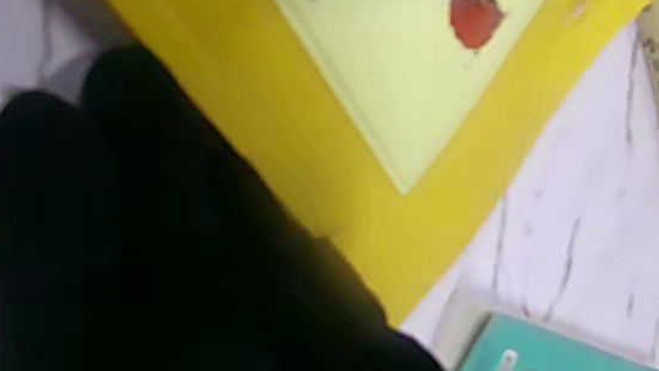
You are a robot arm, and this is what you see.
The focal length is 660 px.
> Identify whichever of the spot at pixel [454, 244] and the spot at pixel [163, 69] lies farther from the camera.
The spot at pixel [454, 244] is farther.
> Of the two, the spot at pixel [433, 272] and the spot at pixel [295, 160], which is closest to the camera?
It's the spot at pixel [295, 160].
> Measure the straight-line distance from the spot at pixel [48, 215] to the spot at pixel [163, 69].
Roughly 3.9cm.
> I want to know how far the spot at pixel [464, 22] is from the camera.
Somewhere near 16.9cm.
